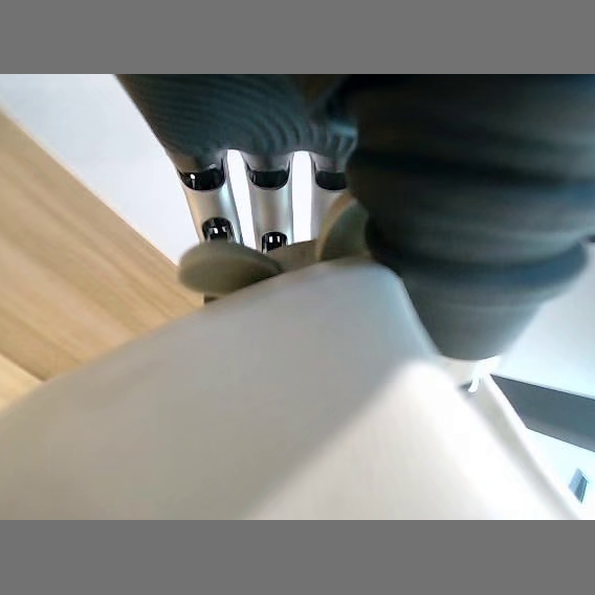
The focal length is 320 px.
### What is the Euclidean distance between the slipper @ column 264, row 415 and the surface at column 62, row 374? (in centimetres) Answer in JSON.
{"value_cm": 6.8}

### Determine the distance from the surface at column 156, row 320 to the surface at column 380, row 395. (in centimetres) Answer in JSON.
{"value_cm": 8.9}

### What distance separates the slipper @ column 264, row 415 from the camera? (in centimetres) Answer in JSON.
{"value_cm": 5.3}

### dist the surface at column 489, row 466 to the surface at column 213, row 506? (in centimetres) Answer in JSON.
{"value_cm": 5.3}

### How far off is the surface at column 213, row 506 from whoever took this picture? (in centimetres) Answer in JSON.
{"value_cm": 4.6}

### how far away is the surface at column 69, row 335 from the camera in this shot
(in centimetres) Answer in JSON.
{"value_cm": 10.2}

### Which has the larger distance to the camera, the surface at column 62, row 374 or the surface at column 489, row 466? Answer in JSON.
{"value": "surface at column 62, row 374"}

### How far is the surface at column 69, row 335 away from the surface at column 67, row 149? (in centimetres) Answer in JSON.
{"value_cm": 9.2}

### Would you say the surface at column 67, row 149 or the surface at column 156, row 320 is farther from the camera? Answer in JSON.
{"value": "surface at column 67, row 149"}

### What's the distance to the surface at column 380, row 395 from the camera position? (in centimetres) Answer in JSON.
{"value_cm": 5.9}

